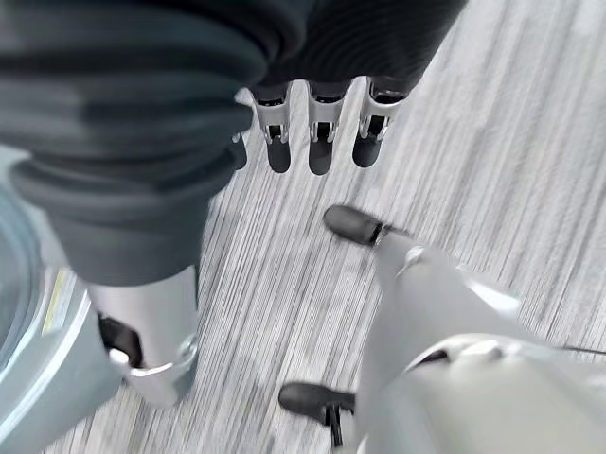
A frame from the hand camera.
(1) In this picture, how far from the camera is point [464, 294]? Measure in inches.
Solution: 8.5 in
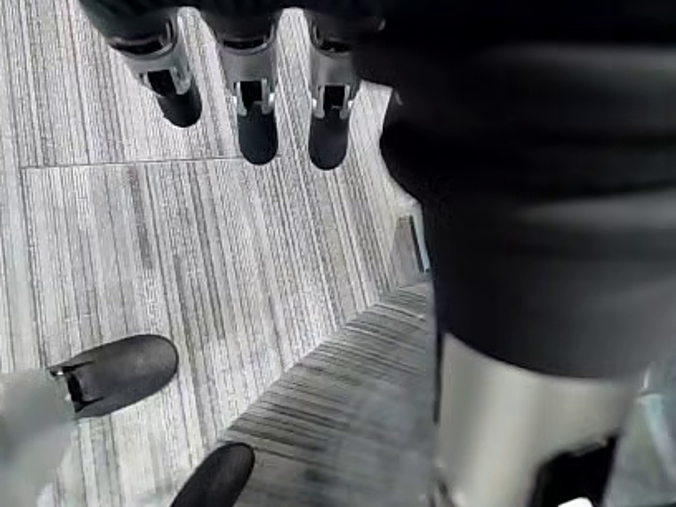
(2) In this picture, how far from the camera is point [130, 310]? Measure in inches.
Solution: 20.5 in
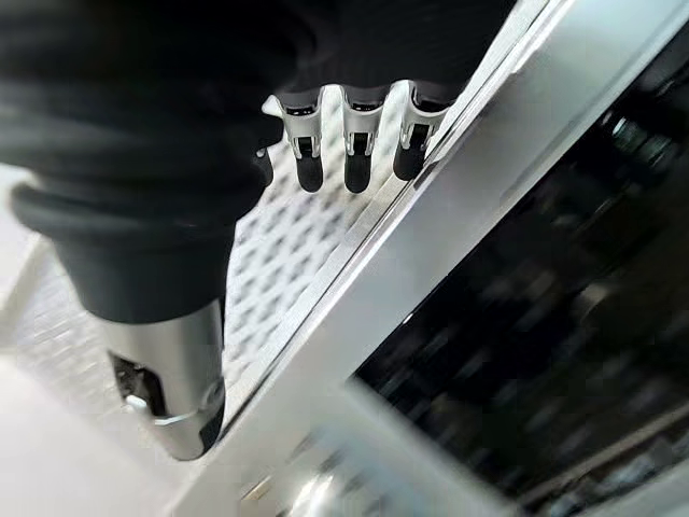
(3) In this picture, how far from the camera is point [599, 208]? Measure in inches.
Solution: 5.8 in
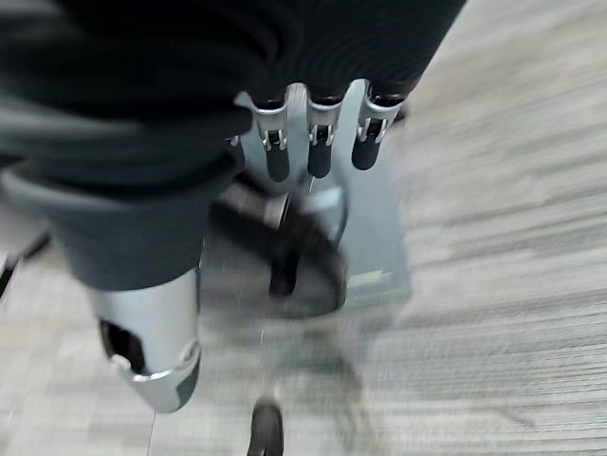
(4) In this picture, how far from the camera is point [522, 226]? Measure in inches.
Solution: 21.9 in
